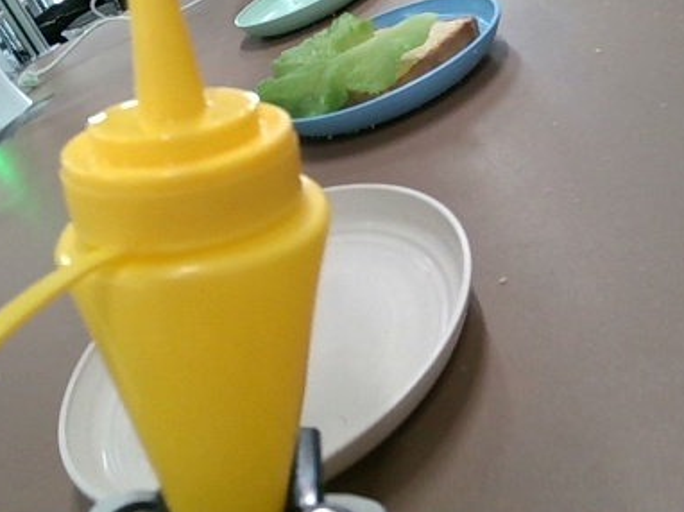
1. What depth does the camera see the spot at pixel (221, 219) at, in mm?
91 mm.
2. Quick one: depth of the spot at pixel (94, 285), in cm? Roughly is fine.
9 cm.
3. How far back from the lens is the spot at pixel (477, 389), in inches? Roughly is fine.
10 in.
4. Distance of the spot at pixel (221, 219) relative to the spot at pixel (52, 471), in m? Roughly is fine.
0.28 m.
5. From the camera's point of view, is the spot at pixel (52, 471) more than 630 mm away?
Nope.
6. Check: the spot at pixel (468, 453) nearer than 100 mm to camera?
Nope.
